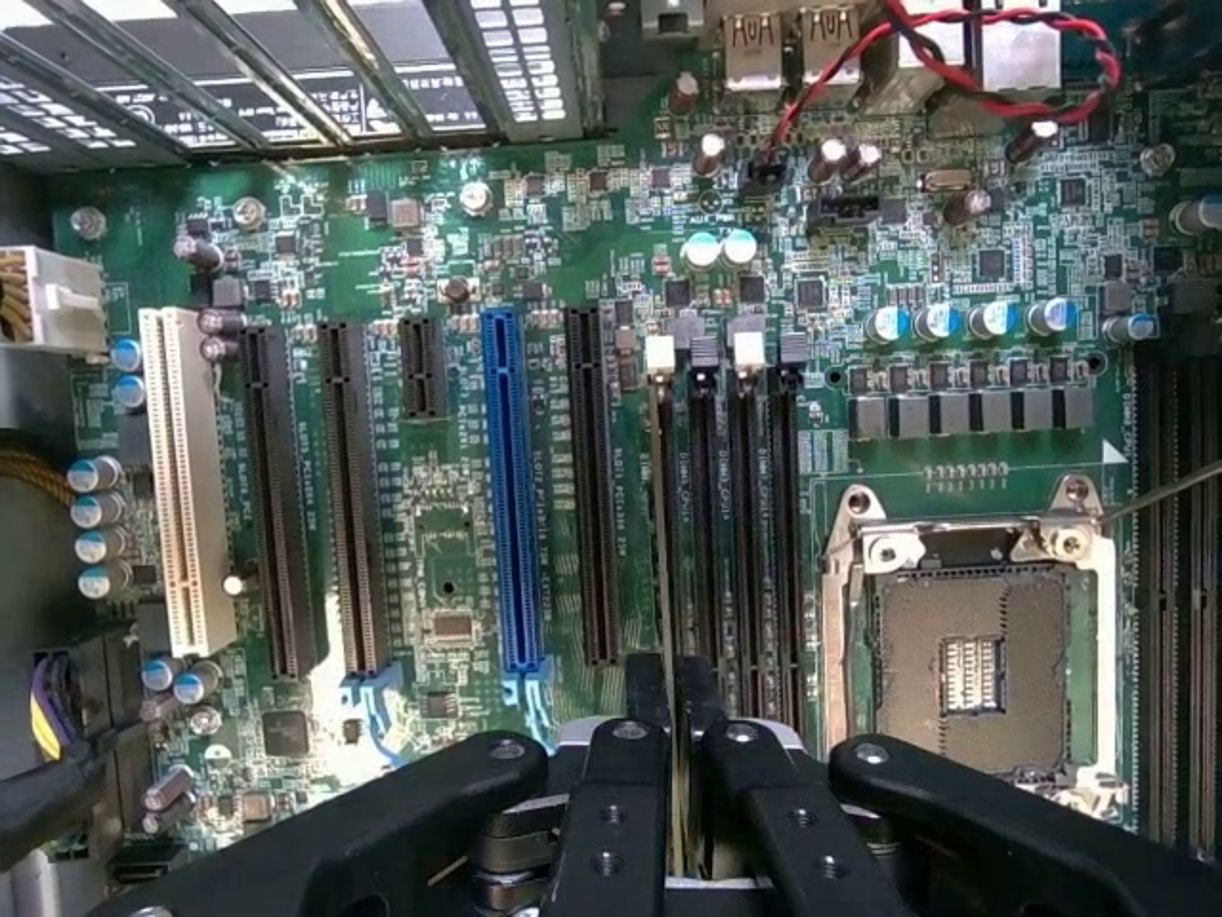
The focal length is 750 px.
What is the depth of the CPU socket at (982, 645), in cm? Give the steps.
True span ≈ 7.8 cm
Edge pixels: (822, 652), (1115, 640)
Span in pixels = sqrt((1115 - 822)^2 + (652 - 640)^2) = 293 px
Distance = focal length * true span / span in pixels = 750 * 7.8 / 293 = 20.0 cm
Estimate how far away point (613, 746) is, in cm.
10.7
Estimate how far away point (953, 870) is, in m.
0.09
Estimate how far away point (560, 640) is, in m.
0.20
